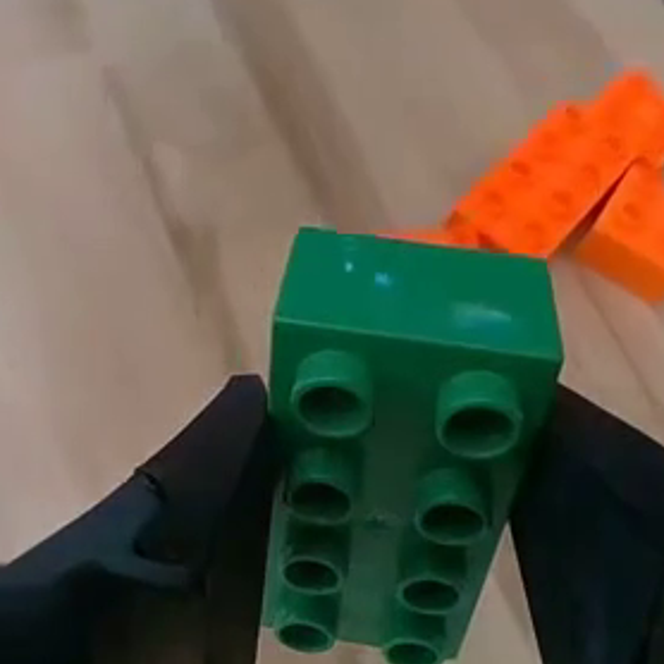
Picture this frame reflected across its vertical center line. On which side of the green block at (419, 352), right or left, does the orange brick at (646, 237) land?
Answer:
Left.
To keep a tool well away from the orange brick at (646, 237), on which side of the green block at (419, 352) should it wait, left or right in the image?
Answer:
Left.
